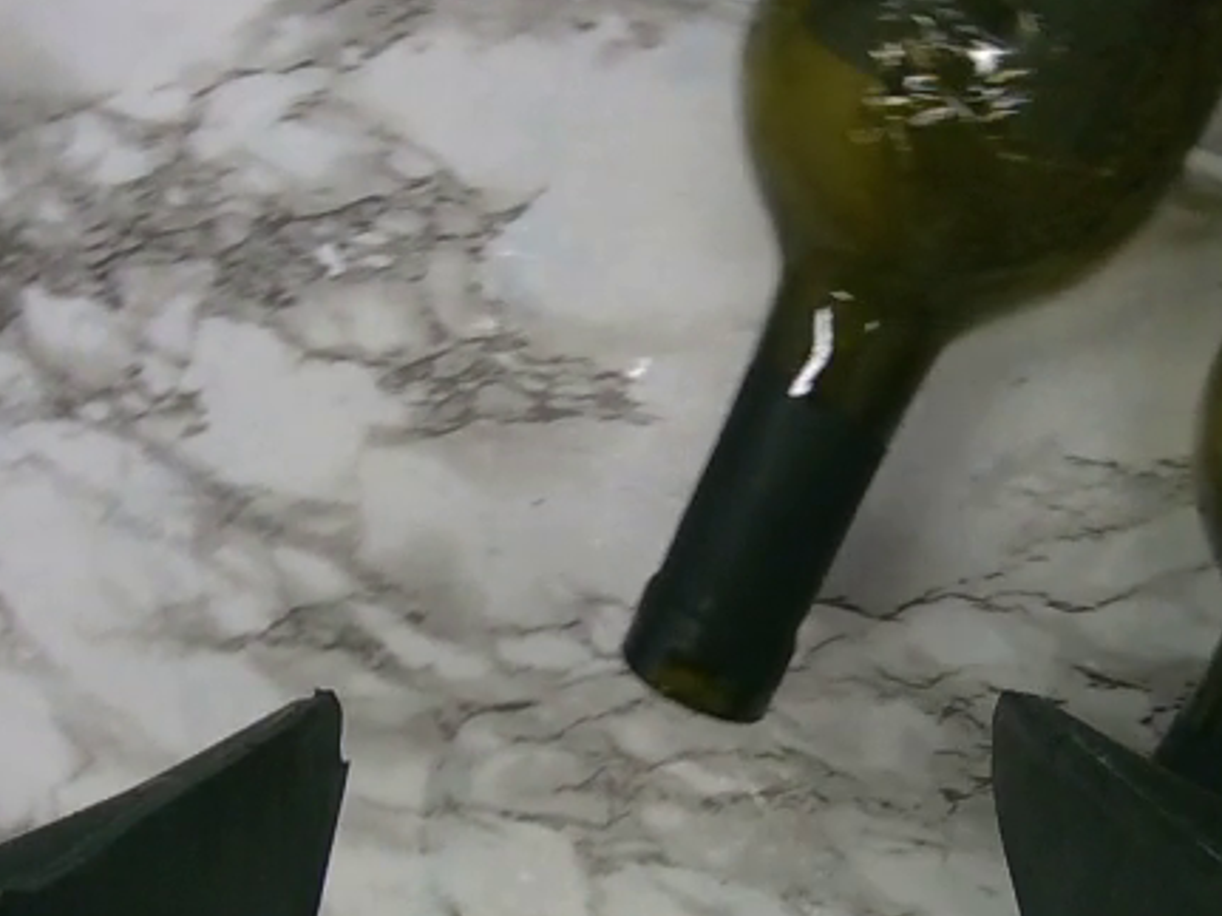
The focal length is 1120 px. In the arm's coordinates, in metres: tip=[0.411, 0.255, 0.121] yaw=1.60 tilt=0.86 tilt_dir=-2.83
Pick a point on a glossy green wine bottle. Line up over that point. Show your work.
Glossy green wine bottle: at (985, 83)
Spot straight below the gripper: (758, 678)
Offset right in the image ≈ 0.041 m
Offset up in the image ≈ 0.088 m
Image right, in the arm's axes = (cos(yaw), sin(yaw)) = (cos(1.60), sin(1.60)) = (-0.029, 1.000)
Image up, in the arm's axes = (-sin(yaw), cos(yaw)) = (-1.000, -0.029)
Move = offset right * image right + offset up * image up = 0.041 * (-0.029, 1.000) + 0.088 * (-1.000, -0.029) = (-0.089, 0.038) m
New position = tip + move = (0.411, 0.255) + (-0.089, 0.038) = (0.322, 0.293) m
Length of the move = sqrt((-0.089)^2 + 0.038^2) = 0.097 m
Lined up already (within 0.02 m)? 0.097 >= 0.02, so no
